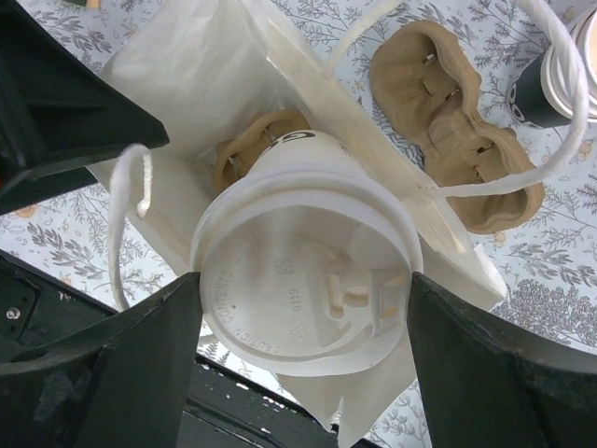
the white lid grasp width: 7.4 cm
